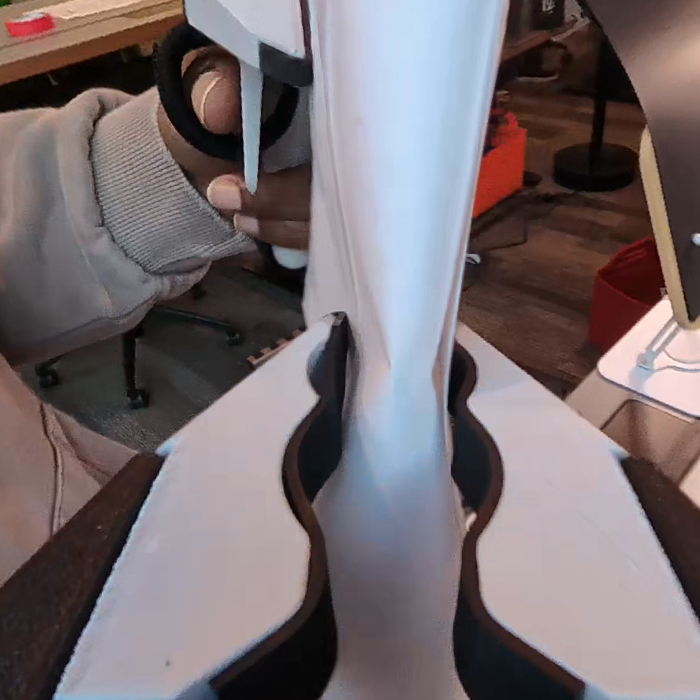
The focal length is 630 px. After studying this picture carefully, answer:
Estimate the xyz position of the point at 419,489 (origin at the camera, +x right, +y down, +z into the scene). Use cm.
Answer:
(1.5, 2.8, 12.2)

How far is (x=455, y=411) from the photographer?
12.2 centimetres

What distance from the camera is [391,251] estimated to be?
0.368ft

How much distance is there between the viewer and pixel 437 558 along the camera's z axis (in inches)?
4.98

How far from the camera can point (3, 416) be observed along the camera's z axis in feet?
0.92

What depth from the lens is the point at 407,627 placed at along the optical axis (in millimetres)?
130

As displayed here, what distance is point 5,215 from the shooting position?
33.4cm

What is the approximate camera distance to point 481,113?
0.360 feet

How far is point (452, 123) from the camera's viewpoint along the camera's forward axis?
10.7 centimetres

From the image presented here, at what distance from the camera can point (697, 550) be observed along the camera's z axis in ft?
0.25
